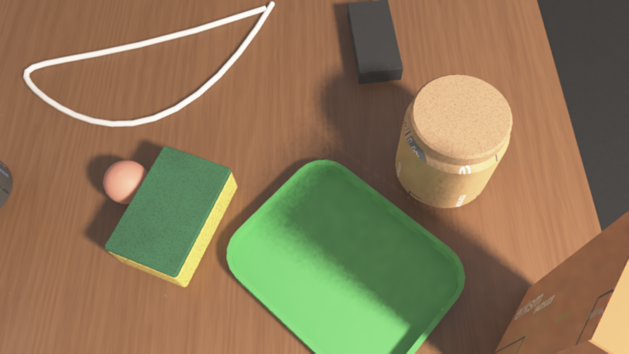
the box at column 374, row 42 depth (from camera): 54cm
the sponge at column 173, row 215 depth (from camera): 44cm
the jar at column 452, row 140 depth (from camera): 40cm
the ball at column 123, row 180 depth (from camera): 46cm
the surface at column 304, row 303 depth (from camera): 44cm
